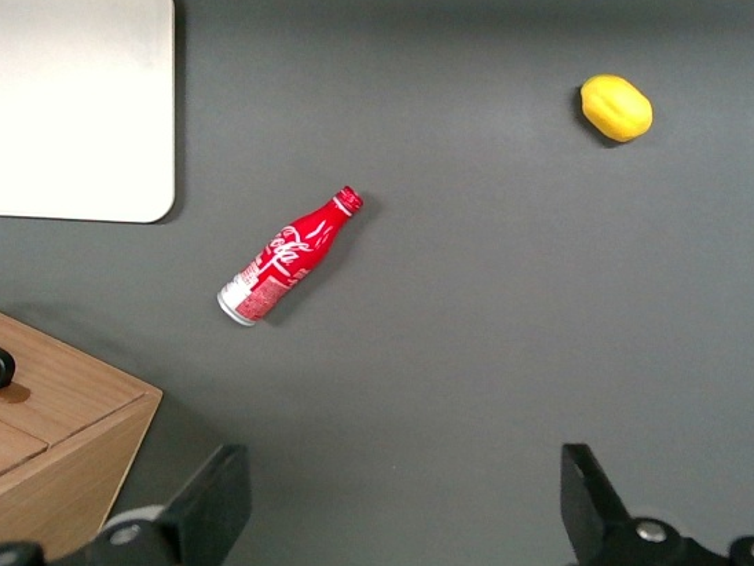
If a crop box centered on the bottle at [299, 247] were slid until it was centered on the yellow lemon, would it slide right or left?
Right.
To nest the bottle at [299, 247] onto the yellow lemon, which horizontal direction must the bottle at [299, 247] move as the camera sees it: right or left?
Right.
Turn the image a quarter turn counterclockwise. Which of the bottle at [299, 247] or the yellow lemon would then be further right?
The bottle.
